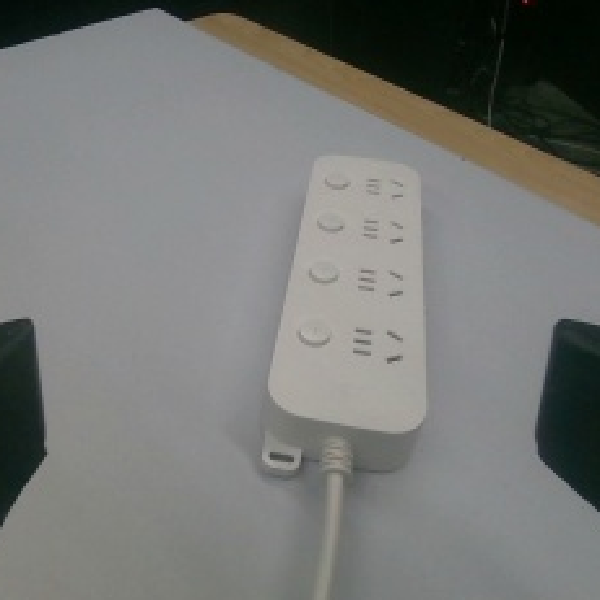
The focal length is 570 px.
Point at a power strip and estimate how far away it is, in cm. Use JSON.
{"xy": [346, 377], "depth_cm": 24.2}
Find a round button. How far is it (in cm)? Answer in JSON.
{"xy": [315, 333], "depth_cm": 25.7}
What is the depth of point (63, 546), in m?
0.219
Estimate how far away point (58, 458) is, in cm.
24.5
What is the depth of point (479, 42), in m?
1.833
